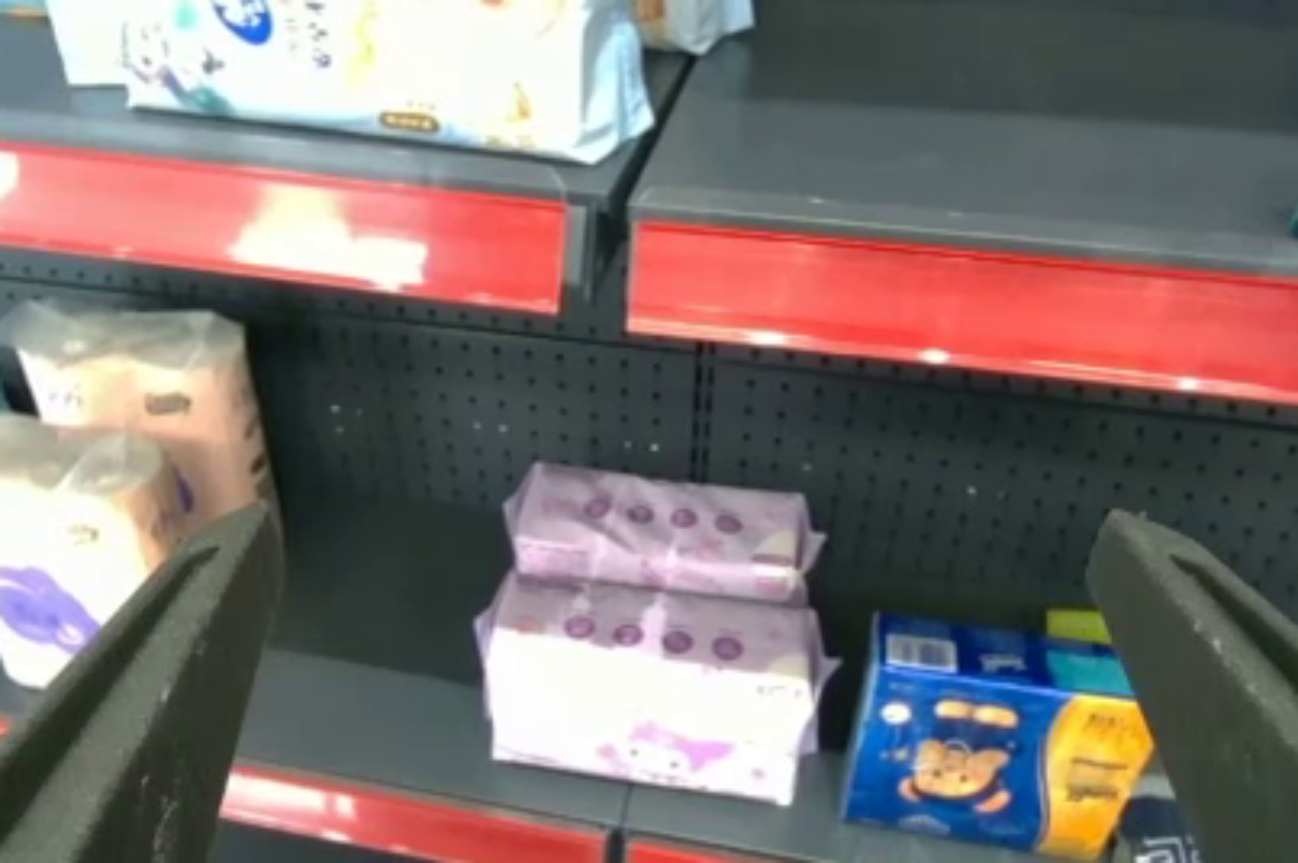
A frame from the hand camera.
Does the blue cardboard box stretch wider than 8 inches? Answer in JSON. -> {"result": false}
What is the depth value of the blue cardboard box in inches? Answer in JSON. -> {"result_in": 23.8}
